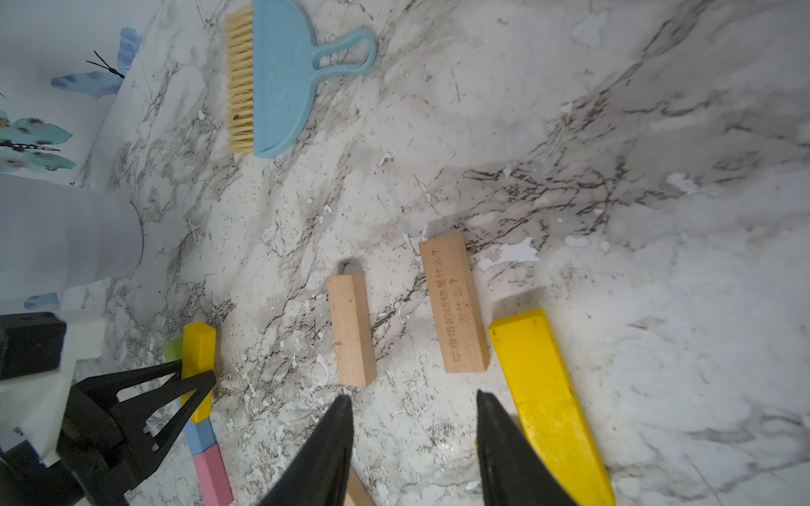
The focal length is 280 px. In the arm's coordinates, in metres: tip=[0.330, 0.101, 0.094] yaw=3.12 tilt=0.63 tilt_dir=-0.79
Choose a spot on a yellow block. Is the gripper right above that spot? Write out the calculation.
Yellow block: at (547, 394)
Spot straight below the gripper: (470, 340)
Gap right in the image ≈ 0.040 m
Gap up in the image ≈ -0.019 m
Image right, in the arm's axes = (cos(yaw), sin(yaw)) = (cos(3.12), sin(3.12)) = (-1.000, 0.022)
Image up, in the arm's axes = (-sin(yaw), cos(yaw)) = (-0.022, -1.000)
Move = gap right * image right + gap up * image up = 0.040 * (-1.000, 0.022) + (-0.019) * (-0.022, -1.000) = (-0.040, 0.020) m
New position = tip + move = (0.330, 0.101) + (-0.040, 0.020) = (0.290, 0.121) m
Distance to move = sqrt((-0.040)^2 + 0.020^2) = 0.045 m
Lined up (within 0.02 m)? 0.045 >= 0.02, so no
